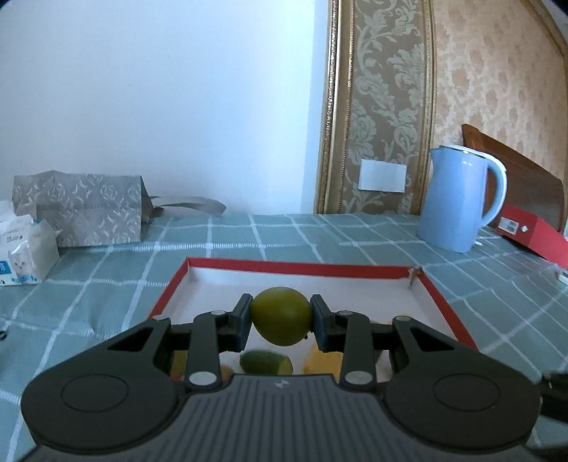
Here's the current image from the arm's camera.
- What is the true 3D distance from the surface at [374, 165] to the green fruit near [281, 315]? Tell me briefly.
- 71.0 centimetres or so.
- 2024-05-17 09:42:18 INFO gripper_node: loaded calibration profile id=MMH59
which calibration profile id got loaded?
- The loaded calibration profile id is MMH59.
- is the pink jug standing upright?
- Yes, but the jug is blue.
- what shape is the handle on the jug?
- It's a curved loop on the jug's right side.
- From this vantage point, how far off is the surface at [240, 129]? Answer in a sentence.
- It's roughly 68.8 centimetres from the lens.
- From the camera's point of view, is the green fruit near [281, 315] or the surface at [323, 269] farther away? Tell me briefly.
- Looks like the surface at [323, 269].
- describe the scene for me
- A black gripper is in the foreground with a round green item between its fingers, in front of a white box with red edges that has more produce-like items in it. The box sits on a blue-green checked cloth, with a blue jug to the right and a crumpled grey bag to the left. Behind are a plain pale wall and a patterned panel with gold trim.
